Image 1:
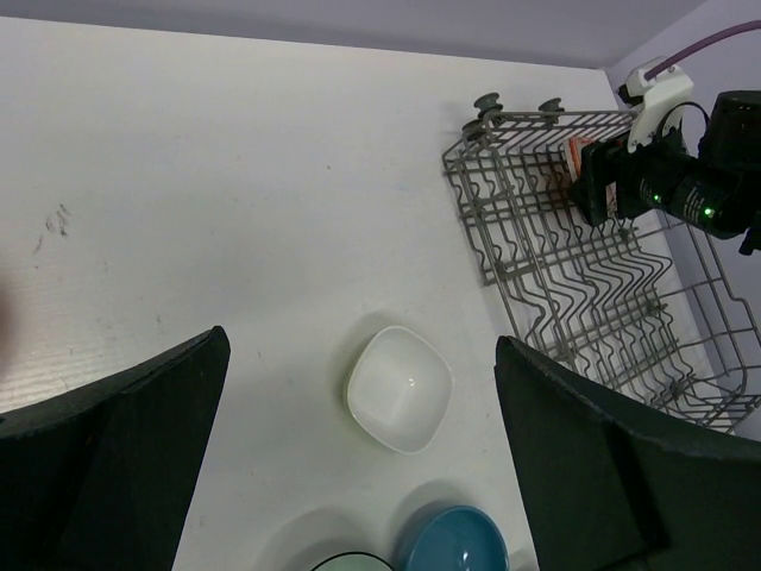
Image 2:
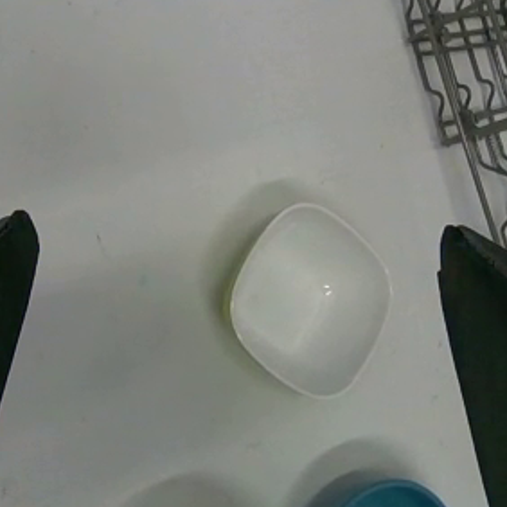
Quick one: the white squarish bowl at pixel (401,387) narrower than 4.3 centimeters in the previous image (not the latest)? No.
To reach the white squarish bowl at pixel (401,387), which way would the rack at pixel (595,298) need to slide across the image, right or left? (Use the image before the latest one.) left
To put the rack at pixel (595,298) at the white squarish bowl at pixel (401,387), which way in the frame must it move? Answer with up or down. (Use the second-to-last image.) down
